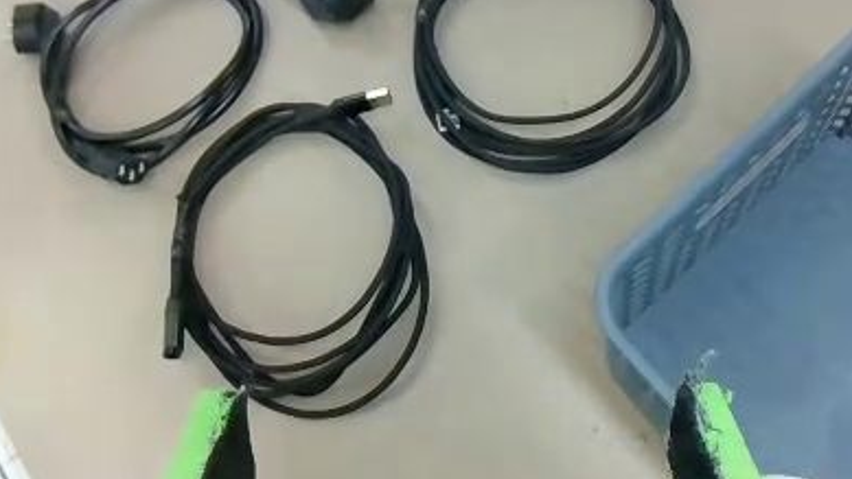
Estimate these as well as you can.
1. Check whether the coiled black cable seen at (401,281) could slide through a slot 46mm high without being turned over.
Yes.
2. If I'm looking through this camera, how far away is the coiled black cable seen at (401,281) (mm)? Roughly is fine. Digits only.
413
